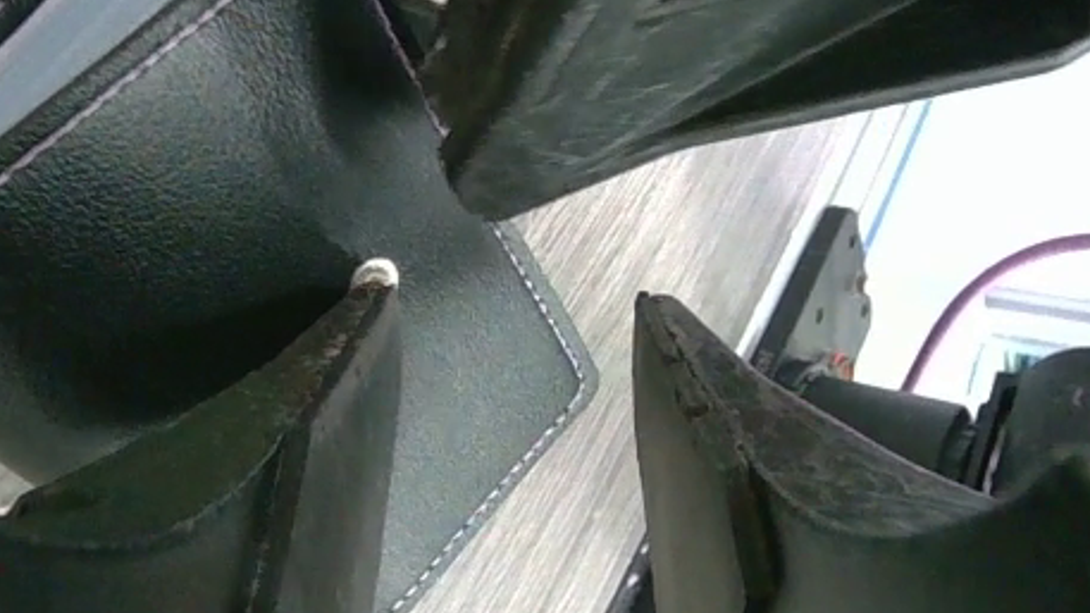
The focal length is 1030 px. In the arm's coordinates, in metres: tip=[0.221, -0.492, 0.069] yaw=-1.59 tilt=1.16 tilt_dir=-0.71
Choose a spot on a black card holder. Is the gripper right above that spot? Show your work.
Black card holder: at (146, 237)
Where the gripper would land: (438, 296)
Offset right in the picture ≈ -0.045 m
Offset up in the picture ≈ 0.013 m
Picture right, in the arm's axes = (cos(yaw), sin(yaw)) = (cos(-1.59), sin(-1.59)) = (-0.019, -1.000)
Picture up, in the arm's axes = (-sin(yaw), cos(yaw)) = (1.000, -0.019)
Move = offset right * picture right + offset up * picture up = -0.045 * (-0.019, -1.000) + 0.013 * (1.000, -0.019) = (0.014, 0.045) m
Target = tip + move = (0.221, -0.492) + (0.014, 0.045) = (0.235, -0.447) m
Length of the move = sqrt(0.014^2 + 0.045^2) = 0.047 m
Lined up (within 0.02 m)? 0.047 >= 0.02, so no
